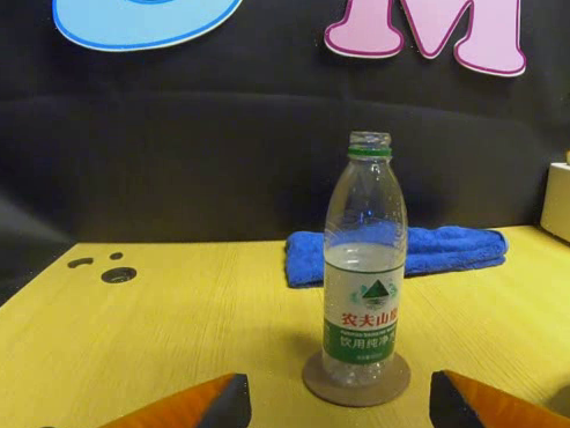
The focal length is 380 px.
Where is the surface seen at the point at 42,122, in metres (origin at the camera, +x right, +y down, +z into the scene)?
(-0.387, -0.158, 0.474)

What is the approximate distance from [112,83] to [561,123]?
797mm

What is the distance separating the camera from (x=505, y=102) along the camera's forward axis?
53.4 centimetres

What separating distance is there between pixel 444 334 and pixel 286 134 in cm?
37.5

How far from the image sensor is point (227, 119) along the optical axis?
513 millimetres

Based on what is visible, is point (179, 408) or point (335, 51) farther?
point (335, 51)

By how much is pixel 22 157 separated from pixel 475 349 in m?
0.706

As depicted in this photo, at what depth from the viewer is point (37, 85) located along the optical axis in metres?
0.443

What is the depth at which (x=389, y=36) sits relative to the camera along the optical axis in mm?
465

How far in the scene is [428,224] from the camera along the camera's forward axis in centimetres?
63.1

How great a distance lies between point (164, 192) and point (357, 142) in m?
0.404

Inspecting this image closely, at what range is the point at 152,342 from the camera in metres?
0.350

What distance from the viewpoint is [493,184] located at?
61.3 cm

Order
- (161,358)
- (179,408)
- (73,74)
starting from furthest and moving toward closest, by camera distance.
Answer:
(73,74) → (161,358) → (179,408)

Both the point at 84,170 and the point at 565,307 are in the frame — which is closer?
the point at 565,307

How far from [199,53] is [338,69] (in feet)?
0.652

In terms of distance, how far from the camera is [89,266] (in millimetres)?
519

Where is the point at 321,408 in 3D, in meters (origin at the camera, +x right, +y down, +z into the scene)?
(0.025, 0.179, 0.260)

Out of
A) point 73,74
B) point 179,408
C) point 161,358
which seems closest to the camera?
point 179,408

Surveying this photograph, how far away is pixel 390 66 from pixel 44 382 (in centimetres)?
62.0

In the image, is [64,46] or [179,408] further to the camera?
[64,46]

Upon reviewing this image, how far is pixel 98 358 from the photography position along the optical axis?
1.027 feet

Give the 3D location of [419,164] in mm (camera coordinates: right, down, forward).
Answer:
(220, -93, 577)
